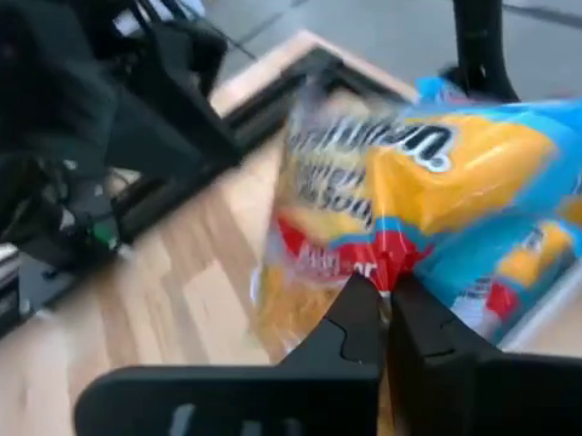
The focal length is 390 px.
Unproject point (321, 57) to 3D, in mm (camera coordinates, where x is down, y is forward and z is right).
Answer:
(-196, 478, 39)

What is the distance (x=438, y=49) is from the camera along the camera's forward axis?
1852mm

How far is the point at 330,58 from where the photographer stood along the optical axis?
468 millimetres

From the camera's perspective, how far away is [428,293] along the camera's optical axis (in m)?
0.084

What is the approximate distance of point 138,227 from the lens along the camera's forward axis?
0.455 metres

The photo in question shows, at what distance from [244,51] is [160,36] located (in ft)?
8.626

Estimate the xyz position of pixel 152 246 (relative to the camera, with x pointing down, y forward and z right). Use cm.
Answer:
(3.1, 44.4, -15.0)

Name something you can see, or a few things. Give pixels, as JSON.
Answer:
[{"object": "red band", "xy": [357, 263]}]

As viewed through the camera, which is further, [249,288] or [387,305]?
[249,288]

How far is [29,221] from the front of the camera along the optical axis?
0.408 metres

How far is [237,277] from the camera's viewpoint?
36.9cm

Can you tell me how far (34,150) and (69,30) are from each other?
0.165 feet

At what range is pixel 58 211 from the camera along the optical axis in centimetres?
44.0

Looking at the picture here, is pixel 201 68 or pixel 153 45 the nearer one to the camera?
pixel 153 45

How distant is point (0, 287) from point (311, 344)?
0.535m

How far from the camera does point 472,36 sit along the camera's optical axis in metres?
1.177

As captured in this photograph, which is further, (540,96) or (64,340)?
(540,96)

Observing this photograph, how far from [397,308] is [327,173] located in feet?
0.178
